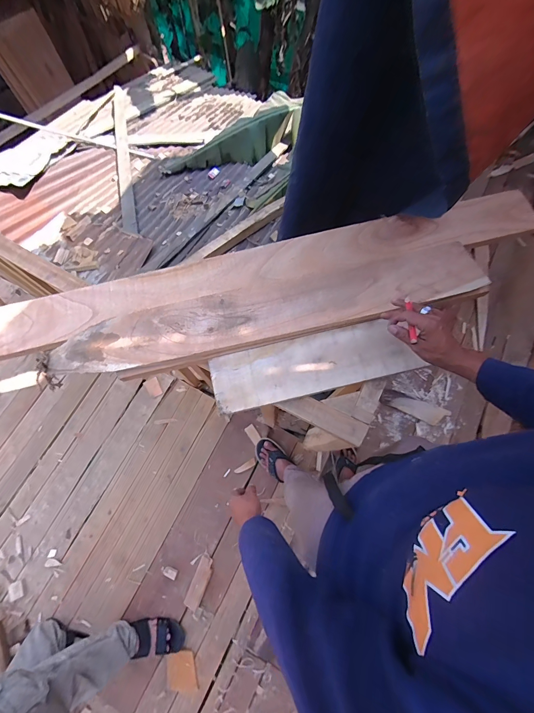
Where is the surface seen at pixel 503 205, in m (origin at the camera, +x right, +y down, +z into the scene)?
(0.561, -0.359, 0.733)

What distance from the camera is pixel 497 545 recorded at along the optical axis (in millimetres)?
189

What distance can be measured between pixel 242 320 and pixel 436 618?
526 millimetres

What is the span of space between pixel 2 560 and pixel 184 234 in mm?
2058

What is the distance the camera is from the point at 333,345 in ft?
2.117

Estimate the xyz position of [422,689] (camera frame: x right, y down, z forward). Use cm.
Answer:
(7.8, 16.8, 15.6)

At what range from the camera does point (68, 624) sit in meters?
1.168

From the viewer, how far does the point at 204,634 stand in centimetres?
116.4

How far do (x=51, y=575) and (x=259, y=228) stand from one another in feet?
7.398

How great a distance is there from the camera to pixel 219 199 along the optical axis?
97.71 inches

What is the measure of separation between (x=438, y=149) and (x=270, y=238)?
2.065m

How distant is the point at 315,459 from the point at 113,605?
0.943m

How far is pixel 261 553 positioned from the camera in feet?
1.425

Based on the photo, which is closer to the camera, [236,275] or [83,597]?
[236,275]

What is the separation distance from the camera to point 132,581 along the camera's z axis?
119.2 centimetres

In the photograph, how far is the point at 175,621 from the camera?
1.168 meters

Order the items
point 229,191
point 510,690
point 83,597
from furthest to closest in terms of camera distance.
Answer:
point 229,191
point 83,597
point 510,690

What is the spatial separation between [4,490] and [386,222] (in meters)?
1.746

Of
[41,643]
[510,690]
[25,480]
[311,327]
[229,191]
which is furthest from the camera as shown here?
[229,191]

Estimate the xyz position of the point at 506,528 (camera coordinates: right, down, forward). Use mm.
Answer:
(150, 108, 193)

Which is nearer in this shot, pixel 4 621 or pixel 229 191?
pixel 4 621

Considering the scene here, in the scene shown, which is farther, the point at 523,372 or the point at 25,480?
the point at 25,480

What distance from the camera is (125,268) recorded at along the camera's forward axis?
2.117 meters
